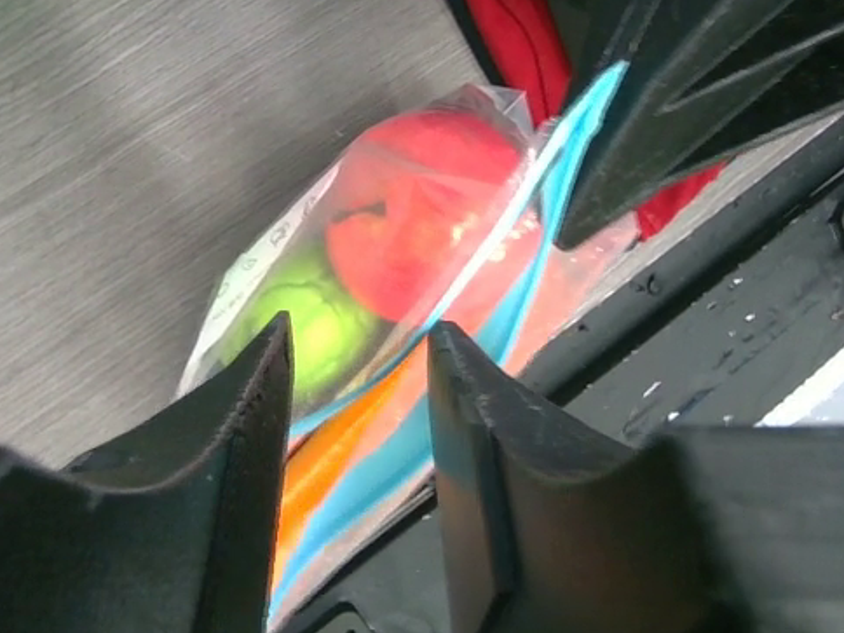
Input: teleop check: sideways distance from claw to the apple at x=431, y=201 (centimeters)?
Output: 2.0 centimeters to the right, approximately.
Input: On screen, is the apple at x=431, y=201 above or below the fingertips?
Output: In the picture, the apple at x=431, y=201 is above the fingertips.
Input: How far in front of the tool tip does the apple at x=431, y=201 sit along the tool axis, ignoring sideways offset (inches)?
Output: Close to 2.9 inches.
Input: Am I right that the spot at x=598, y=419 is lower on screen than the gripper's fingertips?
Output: Yes.
